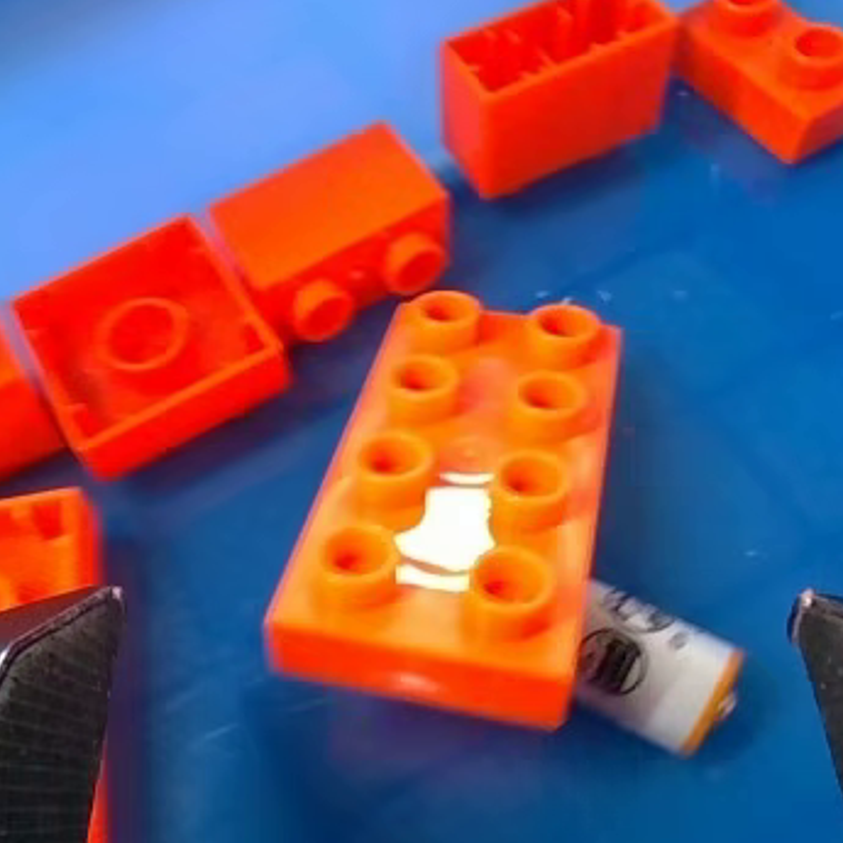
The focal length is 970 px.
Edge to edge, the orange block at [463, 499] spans 1.2 inches.
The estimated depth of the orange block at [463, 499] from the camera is 4.5 inches.
